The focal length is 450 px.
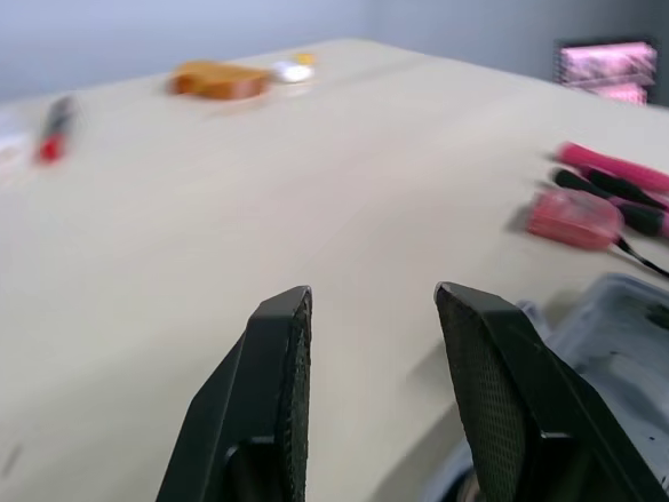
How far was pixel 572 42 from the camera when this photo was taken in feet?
2.73

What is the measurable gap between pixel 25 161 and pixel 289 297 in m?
0.37

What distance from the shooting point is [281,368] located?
0.07m

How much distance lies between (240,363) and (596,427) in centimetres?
5.0

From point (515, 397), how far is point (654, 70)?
43.39 inches

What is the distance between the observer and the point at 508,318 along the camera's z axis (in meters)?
0.08

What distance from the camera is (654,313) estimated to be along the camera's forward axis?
230 millimetres

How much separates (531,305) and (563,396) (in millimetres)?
162

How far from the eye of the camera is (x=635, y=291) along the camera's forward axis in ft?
0.78

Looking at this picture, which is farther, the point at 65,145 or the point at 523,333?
the point at 65,145

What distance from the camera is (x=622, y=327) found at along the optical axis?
0.22 metres

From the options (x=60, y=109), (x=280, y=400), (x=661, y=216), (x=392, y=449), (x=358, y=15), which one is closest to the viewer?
(x=280, y=400)

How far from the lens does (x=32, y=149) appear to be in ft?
1.21

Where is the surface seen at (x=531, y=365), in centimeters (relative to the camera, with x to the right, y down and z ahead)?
(2.9, 1.7, 6.7)

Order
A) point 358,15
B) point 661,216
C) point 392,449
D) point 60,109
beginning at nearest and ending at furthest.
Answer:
point 392,449 < point 661,216 < point 60,109 < point 358,15

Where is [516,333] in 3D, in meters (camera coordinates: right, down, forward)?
(0.029, 0.013, 0.073)

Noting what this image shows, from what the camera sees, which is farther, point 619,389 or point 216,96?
point 216,96

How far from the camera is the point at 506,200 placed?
33.8cm

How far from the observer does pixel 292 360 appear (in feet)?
0.22

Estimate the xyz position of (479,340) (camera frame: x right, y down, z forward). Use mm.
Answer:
(25, 15, 76)

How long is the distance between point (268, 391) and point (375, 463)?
0.376 ft

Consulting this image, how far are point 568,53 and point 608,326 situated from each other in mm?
791

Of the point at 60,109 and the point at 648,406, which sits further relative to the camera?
the point at 60,109
